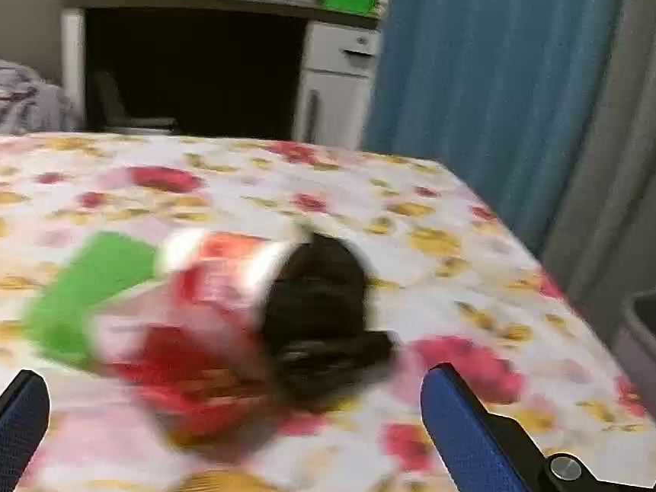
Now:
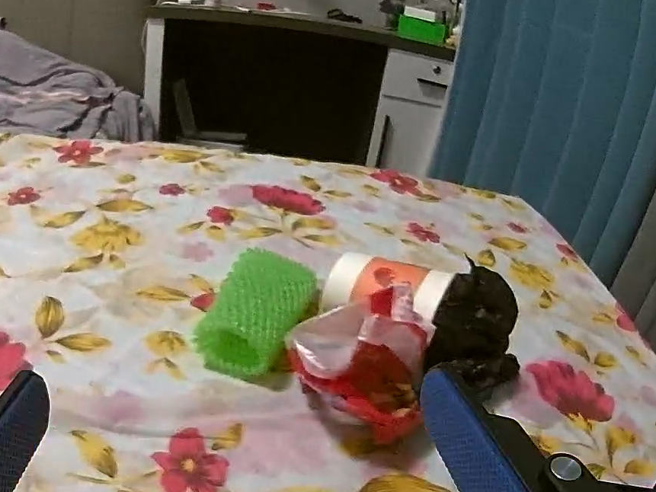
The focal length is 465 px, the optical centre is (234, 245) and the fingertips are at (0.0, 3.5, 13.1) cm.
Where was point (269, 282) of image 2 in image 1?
[105, 265]
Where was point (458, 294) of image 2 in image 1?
[293, 266]
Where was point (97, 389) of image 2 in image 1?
out of view
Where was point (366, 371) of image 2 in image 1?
[168, 356]
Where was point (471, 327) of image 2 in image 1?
[309, 303]
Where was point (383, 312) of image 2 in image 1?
[187, 291]
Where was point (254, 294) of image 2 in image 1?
[86, 278]
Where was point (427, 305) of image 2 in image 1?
[252, 281]
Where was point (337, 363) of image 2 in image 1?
[131, 348]
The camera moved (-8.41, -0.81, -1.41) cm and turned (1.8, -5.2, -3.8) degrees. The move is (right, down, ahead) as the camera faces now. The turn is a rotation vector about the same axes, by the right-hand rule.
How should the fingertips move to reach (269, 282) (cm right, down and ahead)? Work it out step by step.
Same point in image 1: (105, 265)
Lens distortion: small
Without the rotation = (105, 265) rotated by (-1.8, 5.2, 3.8) degrees = (148, 272)
Disparity in x = 148 − 269 = -121 px
Pixels from centre = 148 − 234 = -86 px
Depth = (focal length × move right − pixels from centre × move ahead) / disparity = (465 × (-8.41) − (-86) × (-1.41)) / (-121) = (-3910.65 − 121.26) / (-121) = -4031.91 / (-121) = 33.3 cm
Right of the camera = (x − centre x) × depth / focal length = (269 − 234) × 33.3 / 465 = 2.5 cm
Down from the camera = (y − centre y) × depth / focal length = (282 − 245) × 33.3 / 465 = 2.6 cm
From the fingertips = (right, down, depth) − fingertips = (2.5, 2.6, 33.3) − (0.0, 3.5, 13.1) = (2.5, -0.9, 20.2) cm
Would the fingertips close on that exact spot? no
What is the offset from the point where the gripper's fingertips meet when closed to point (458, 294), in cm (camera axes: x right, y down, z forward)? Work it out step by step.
Same point in image 1: (293, 266)
Lens distortion: too large to triangulate
Estimated depth ≈ 25.9 cm
Right of the camera ≈ 13.6 cm
Down from the camera ≈ 3.0 cm
From the fingertips = (right, down, depth) − fingertips = (13.6, 3.0, 25.9) − (0.0, 3.5, 13.1) = (13.6, -0.5, 12.8) cm
Would the fingertips close on that exact spot? no
